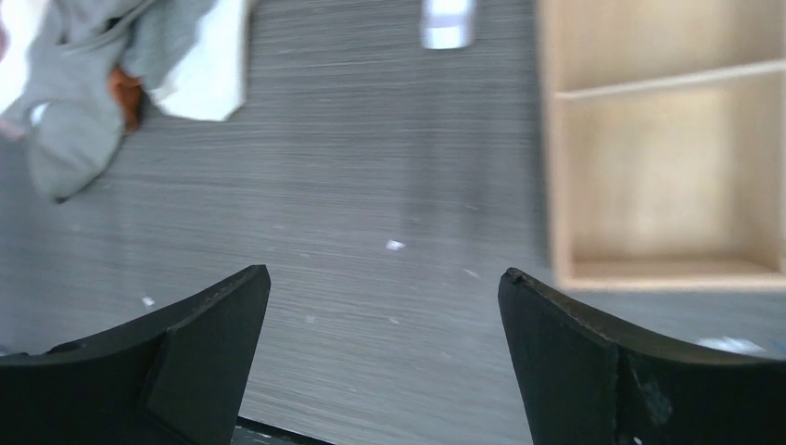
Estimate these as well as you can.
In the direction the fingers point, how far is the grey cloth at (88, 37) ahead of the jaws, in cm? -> 23.6 cm more.
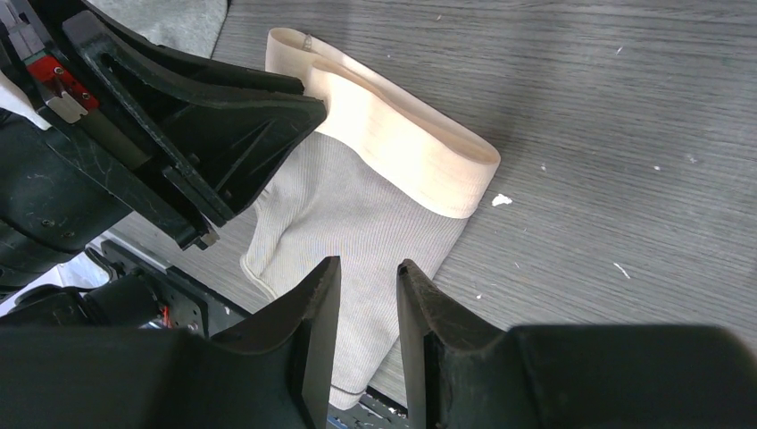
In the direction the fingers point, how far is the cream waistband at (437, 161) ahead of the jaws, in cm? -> 6.2 cm more.
